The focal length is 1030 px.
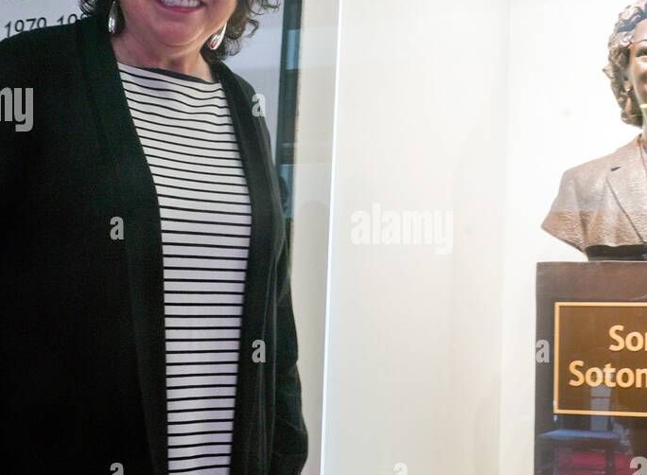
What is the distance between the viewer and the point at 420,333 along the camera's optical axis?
2808mm

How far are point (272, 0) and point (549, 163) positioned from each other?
873mm

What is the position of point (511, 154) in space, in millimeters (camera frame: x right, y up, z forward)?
(537, 237, 2925)

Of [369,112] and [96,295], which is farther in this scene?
[369,112]

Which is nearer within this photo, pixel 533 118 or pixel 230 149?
pixel 230 149

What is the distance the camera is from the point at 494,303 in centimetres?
281

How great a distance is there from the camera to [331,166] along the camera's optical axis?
2674 mm

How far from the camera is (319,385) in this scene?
2.62 meters

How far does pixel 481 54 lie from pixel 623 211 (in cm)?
64

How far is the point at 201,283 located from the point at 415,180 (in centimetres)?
74

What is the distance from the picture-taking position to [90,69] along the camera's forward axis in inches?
97.2

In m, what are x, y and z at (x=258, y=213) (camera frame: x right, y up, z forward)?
(-0.15, 0.06, 2.44)

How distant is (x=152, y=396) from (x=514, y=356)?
1.00m

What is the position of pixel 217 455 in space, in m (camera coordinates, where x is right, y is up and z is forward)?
(-0.24, -0.49, 2.33)

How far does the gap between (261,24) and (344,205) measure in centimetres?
51

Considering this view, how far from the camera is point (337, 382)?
8.71ft

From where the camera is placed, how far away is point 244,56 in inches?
104

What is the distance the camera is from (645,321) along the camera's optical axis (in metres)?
2.41

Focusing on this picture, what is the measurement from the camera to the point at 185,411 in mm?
2331

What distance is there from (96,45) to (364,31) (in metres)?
0.71
